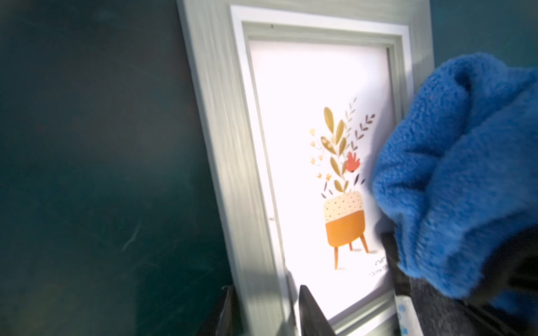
For the TCP to aim directly at the cloth @ (466, 175), the required in-plane correction is nine centimetres right and five centimetres up.
